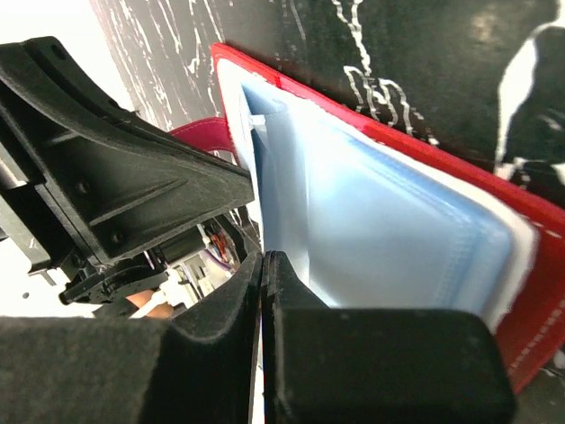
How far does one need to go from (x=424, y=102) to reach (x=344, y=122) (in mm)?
25

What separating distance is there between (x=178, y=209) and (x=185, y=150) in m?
0.030

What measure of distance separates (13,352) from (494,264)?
7.8 centimetres

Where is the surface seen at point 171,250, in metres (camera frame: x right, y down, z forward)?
(-0.116, 0.040, 0.368)

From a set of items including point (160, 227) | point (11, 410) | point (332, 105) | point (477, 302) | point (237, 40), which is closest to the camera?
point (11, 410)

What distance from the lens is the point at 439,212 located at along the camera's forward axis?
3.14 inches

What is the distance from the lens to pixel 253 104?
138mm

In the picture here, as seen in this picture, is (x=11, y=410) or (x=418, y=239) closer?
(x=11, y=410)

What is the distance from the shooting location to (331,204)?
0.398 feet

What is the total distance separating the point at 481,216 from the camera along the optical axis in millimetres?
70

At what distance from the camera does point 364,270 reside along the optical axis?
12.0cm

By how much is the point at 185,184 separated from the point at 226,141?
0.040 meters

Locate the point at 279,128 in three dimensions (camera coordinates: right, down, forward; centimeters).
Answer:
(-0.1, -3.0, 12.7)

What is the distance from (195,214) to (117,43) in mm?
340

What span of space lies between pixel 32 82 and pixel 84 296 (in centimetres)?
23.6

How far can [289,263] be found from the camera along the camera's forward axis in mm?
123

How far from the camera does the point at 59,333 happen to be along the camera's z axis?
0.032 m

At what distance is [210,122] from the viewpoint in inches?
7.56

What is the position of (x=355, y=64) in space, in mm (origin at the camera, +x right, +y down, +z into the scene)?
(19, -38, 91)

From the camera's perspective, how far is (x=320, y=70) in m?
0.104

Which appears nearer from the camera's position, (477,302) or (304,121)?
(477,302)

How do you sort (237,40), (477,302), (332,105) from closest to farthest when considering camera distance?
1. (477,302)
2. (332,105)
3. (237,40)

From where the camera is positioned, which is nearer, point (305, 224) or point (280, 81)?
point (280, 81)
